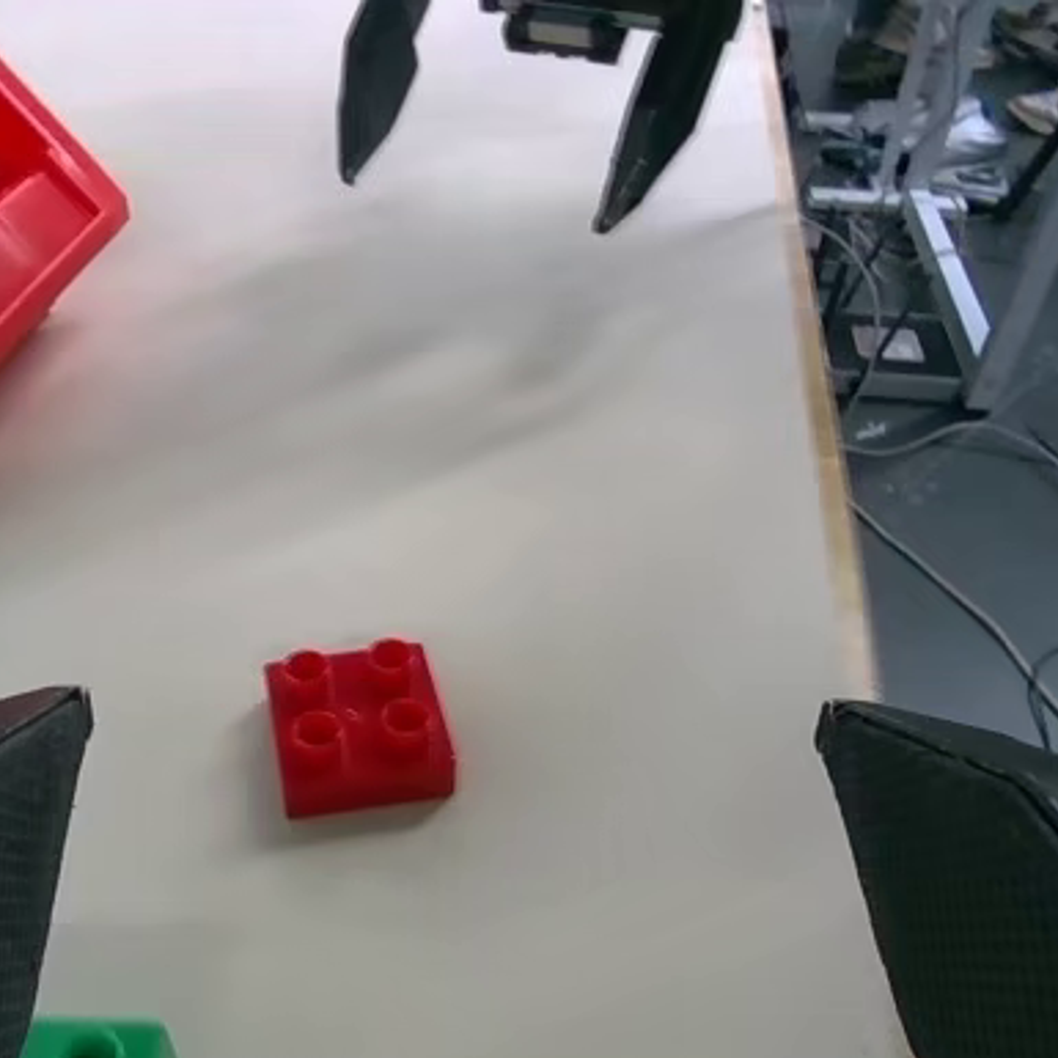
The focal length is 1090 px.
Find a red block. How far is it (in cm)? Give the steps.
Location: (358, 721)
Endpoints: (276, 738), (444, 714)
Size in the image = √((444 − 276)² + (738 − 714)²) = 170 px
Actual size ≈ 3.1 cm
Depth = focal length × actual size ÷ size in the image = 1090 × 3.1 ÷ 170 = 19.9 cm
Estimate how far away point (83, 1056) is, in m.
0.148
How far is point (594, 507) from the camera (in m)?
0.252
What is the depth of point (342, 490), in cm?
26.1
